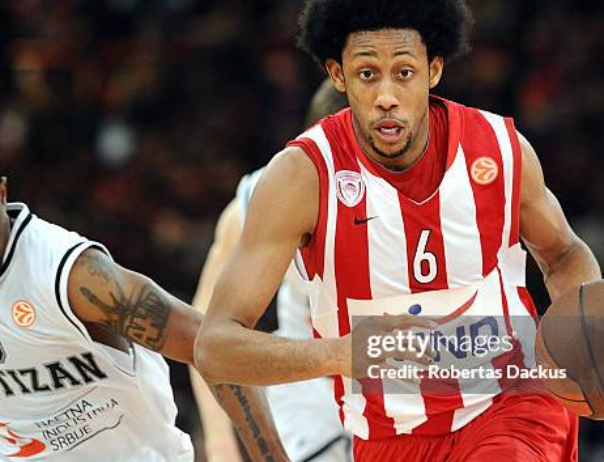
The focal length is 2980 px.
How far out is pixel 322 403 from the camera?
1292cm

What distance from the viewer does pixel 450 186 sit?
9.14 m

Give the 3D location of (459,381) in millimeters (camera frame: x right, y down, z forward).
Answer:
(484, 462, 9157)

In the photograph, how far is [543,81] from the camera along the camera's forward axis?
75.1ft

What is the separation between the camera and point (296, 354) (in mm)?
8412

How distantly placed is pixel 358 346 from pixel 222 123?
16.8 metres

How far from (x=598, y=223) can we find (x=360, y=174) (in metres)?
12.0

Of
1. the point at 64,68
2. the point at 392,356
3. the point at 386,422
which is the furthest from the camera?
the point at 64,68

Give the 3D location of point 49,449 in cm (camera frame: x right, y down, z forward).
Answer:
(-86, 74, 1006)

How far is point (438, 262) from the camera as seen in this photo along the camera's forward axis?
29.7 ft

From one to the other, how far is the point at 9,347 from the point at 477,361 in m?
1.68

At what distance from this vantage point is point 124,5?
27.8 metres

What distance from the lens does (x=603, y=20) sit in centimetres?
2333

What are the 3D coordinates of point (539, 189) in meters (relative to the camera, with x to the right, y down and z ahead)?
(0.74, -0.13, 9.23)

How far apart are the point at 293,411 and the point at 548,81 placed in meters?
10.3

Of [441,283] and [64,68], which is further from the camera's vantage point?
[64,68]

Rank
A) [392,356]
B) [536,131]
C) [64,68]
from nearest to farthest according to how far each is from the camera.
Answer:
1. [392,356]
2. [536,131]
3. [64,68]

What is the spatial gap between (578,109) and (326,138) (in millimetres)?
13250

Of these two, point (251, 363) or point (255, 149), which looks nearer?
point (251, 363)

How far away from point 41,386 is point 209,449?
7.16 feet

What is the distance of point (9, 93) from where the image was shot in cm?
2743

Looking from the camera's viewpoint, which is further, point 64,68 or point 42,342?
point 64,68

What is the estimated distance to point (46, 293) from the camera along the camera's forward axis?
9.73 meters
